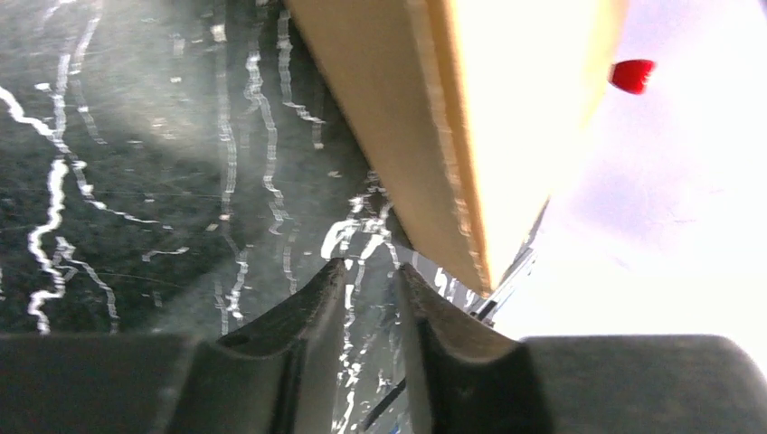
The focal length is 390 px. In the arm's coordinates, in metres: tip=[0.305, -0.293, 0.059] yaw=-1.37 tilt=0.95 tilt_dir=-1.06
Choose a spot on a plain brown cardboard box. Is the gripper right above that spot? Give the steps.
Plain brown cardboard box: pixel (467, 79)
Where the gripper would land: (296, 229)
Gap right in the image ≈ 0.008 m
Gap up in the image ≈ 0.073 m
Image right, in the arm's axes = (cos(yaw), sin(yaw)) = (cos(-1.37), sin(-1.37)) = (0.199, -0.980)
Image up, in the arm's axes = (-sin(yaw), cos(yaw)) = (0.980, 0.199)
Move = gap right · image right + gap up · image up = 0.008 · (0.199, -0.980) + 0.073 · (0.980, 0.199) = (0.073, 0.007) m
New position = tip + move = (0.305, -0.293) + (0.073, 0.007) = (0.378, -0.286) m
Length of the move = √(0.073² + 0.007²) = 0.073 m
Lined up (within 0.02 m)? 0.073 ≥ 0.02, so no
